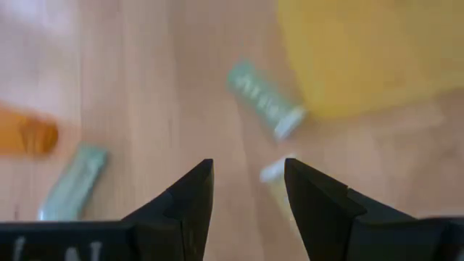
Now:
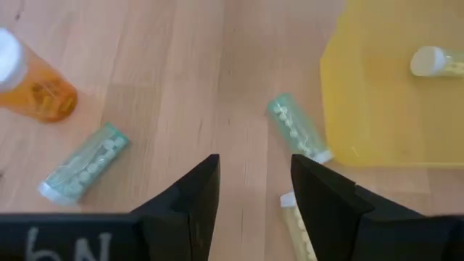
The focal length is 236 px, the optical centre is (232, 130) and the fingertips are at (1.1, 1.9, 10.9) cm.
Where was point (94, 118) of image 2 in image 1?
[76, 143]
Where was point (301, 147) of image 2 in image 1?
[272, 114]
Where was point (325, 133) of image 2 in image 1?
[301, 91]
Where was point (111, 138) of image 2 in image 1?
[92, 157]
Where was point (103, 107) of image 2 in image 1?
[80, 131]
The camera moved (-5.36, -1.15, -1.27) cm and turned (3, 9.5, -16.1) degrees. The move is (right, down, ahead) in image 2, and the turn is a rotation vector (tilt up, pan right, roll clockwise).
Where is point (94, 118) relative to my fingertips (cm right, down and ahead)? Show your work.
In image 1: (76, 143)
Lens distortion: small
With the camera's turn undone = (76, 143) rotated by (-3, -9.5, 16.1) degrees = (14, 102)
Parallax in x = 14 - 94 = -80 px
Pixels from centre = 14 - 232 = -218 px
Depth = (focal length * move right - pixels from centre * move ahead) / parallax = (236 * (-5.36) - (-218) * (-1.27)) / (-80) = (-1264.96 - 276.86) / (-80) = -1541.82 / (-80) = 19.3 cm
Right of the camera = (x - centre x) * depth / focal length = (94 - 232) * 19.3 / 236 = -11.3 cm
Down from the camera = (y - centre y) * depth / focal length = (118 - 130) * 19.3 / 236 = -1.0 cm
Offset = (right, down, depth) - fingertips = (-11.3, -1.0, 19.3) - (1.1, 1.9, 10.9) = (-12.4, -2.9, 8.4) cm
Between the fingers? no
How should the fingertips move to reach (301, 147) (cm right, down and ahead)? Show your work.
In image 1: (272, 114)
Lens distortion: small
With the camera's turn undone = (272, 114) rotated by (-3, -9.5, 16.1) degrees = (234, 133)
Parallax in x = 234 - 301 = -67 px
Pixels from centre = 234 - 232 = 2 px
Depth = (focal length * move right - pixels from centre * move ahead) / parallax = (236 * (-5.36) - 2 * (-1.27)) / (-67) = (-1264.96 - (-2.54)) / (-67) = -1262.42 / (-67) = 18.8 cm
Right of the camera = (x - centre x) * depth / focal length = (301 - 232) * 18.8 / 236 = 5.5 cm
Down from the camera = (y - centre y) * depth / focal length = (147 - 130) * 18.8 / 236 = 1.4 cm
Offset = (right, down, depth) - fingertips = (5.5, 1.4, 18.8) - (1.1, 1.9, 10.9) = (4.4, -0.5, 7.9) cm
Between the fingers? no
